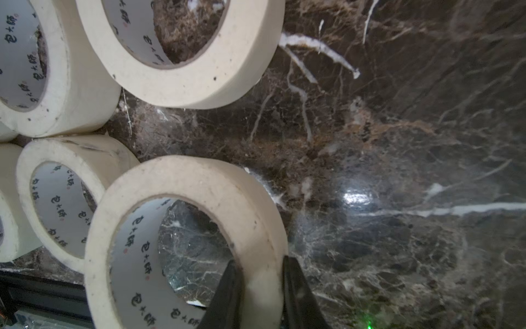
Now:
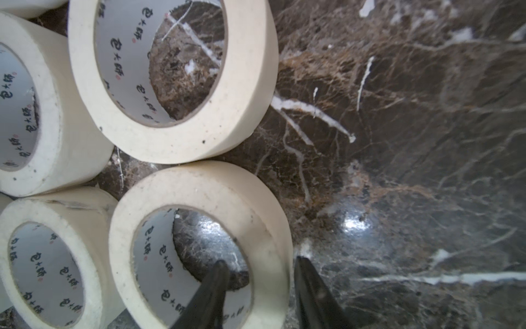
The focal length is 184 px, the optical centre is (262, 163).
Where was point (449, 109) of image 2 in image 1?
[458, 37]
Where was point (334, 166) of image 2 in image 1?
[336, 104]
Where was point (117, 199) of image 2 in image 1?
[126, 146]
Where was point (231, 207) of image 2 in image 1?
moved
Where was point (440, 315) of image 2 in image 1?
[429, 245]
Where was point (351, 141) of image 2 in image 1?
[355, 76]
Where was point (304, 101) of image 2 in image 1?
[309, 35]
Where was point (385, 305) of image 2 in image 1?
[378, 237]
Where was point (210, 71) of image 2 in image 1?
[214, 6]
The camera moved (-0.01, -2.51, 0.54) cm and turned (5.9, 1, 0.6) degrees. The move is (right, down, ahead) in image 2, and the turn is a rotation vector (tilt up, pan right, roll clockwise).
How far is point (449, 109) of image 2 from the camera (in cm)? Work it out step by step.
Match in image 1: (458, 37)
Lens distortion: small, but non-square pixels can throw off triangulation
Depth by eye ≈ 9.8 cm
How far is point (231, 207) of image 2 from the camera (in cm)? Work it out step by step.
Match in image 1: it moved, so can't triangulate
Depth by eye ≈ 9.2 cm
